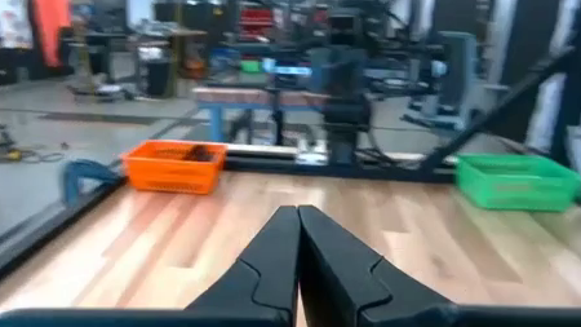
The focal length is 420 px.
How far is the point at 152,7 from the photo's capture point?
488.7 cm

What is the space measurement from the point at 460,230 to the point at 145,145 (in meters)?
0.520

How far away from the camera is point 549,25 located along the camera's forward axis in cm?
333.1

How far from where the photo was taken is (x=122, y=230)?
531 millimetres

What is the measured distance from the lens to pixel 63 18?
467.6 cm

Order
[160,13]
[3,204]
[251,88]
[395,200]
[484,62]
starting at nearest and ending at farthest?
[395,200] < [251,88] < [3,204] < [484,62] < [160,13]

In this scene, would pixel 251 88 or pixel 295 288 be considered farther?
pixel 251 88

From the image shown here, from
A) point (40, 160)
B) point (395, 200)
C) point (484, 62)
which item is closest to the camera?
point (395, 200)

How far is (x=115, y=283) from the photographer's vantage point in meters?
0.423

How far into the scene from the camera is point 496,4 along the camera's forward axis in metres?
3.991

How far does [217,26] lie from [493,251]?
4.866 meters

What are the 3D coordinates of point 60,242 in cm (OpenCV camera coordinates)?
(-28.2, 9.6, 49.3)

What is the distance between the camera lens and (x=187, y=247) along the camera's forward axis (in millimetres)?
501

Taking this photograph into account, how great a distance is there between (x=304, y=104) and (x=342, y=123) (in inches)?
41.62

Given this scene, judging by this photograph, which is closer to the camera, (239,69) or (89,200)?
(89,200)

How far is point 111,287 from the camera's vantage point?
1.363ft

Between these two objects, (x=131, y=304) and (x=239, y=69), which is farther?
(x=239, y=69)

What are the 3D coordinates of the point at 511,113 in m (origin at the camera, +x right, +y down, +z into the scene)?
(0.368, -0.084, 0.719)

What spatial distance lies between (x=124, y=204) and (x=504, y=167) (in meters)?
0.627

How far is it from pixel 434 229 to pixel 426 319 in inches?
22.50

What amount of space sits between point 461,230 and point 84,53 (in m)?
5.359

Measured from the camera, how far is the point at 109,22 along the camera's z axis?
16.210 ft

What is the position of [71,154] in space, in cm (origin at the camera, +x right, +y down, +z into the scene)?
(-192.4, -7.9, 354.1)
